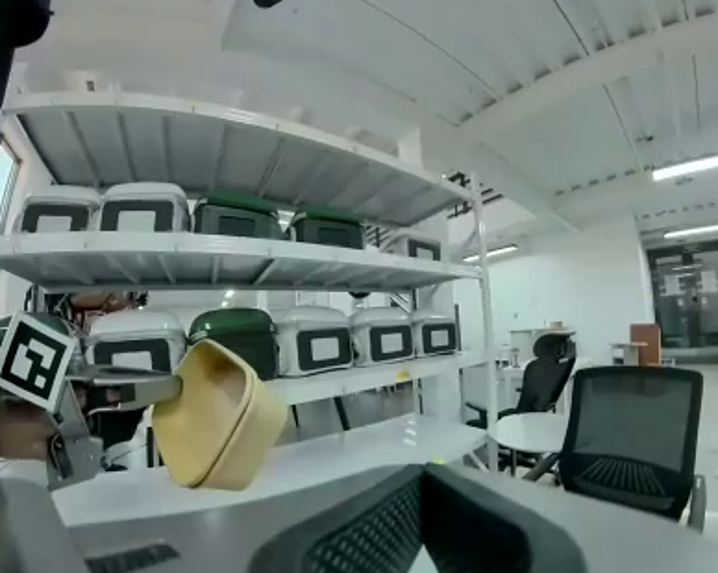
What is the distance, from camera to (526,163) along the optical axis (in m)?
2.564

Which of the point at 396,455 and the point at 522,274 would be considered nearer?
the point at 396,455

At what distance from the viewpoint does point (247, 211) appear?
3.133 feet

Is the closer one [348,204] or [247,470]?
[247,470]

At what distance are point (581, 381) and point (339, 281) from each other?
3.890 ft

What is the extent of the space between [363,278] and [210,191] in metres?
0.827

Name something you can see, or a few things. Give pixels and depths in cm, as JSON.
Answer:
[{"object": "container", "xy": [215, 407], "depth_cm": 29.3}]

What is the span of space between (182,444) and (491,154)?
2995 mm

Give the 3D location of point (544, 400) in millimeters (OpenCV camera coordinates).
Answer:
(1132, 694, 1374)

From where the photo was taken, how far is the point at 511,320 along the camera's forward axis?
14.850ft

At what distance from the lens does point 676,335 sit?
3189mm

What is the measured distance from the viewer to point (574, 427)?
2.433 ft

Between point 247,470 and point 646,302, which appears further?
point 646,302

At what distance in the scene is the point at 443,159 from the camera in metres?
2.077

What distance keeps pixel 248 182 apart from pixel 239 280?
16.93 inches

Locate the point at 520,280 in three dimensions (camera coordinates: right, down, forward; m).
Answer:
(2.899, -0.182, 4.503)

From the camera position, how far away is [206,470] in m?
0.182

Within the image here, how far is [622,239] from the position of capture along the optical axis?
10.366ft
